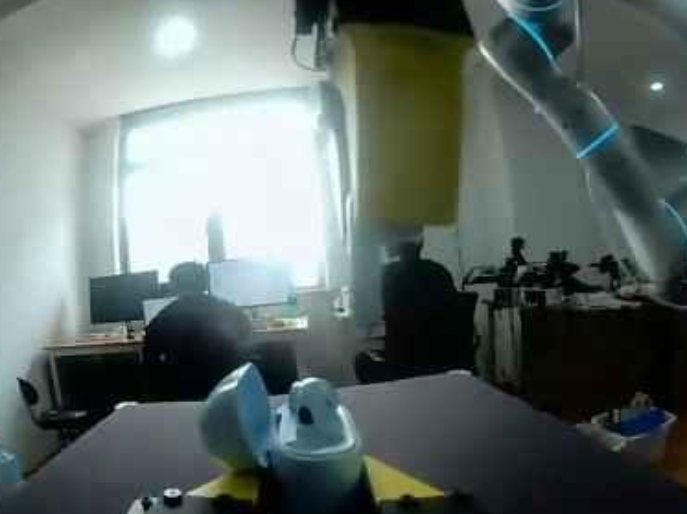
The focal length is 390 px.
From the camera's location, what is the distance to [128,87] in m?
2.341

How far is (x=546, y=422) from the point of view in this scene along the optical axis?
16.24 inches

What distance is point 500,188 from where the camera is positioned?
2.886 m

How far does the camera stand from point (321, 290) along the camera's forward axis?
2.590 metres

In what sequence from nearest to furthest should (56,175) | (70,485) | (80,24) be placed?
(70,485), (80,24), (56,175)

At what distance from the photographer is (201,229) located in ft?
9.131

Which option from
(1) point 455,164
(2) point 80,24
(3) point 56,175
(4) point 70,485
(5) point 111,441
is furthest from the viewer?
(3) point 56,175

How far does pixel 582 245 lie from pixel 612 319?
169.8cm

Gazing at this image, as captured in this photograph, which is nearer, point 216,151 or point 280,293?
point 280,293

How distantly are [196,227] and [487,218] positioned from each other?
2.280 m

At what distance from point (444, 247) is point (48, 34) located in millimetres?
3238

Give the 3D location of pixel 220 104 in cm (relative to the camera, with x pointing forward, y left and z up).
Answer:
(283.8, 95.3, 125.6)

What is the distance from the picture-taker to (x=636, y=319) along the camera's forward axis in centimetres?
138.5

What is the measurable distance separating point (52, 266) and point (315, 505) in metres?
2.837

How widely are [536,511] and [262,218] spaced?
2.753 metres

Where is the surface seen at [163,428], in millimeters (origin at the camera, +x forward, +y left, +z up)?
(503, 275, -256)

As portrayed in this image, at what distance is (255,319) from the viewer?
2.360m

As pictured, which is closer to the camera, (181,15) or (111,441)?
(111,441)

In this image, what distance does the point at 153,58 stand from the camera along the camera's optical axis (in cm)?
211.9

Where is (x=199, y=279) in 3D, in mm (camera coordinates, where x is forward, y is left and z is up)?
(1709, 663, -91)

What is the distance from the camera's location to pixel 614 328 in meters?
1.387

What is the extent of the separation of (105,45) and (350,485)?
265.7 centimetres

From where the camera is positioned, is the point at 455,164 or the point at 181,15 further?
the point at 181,15
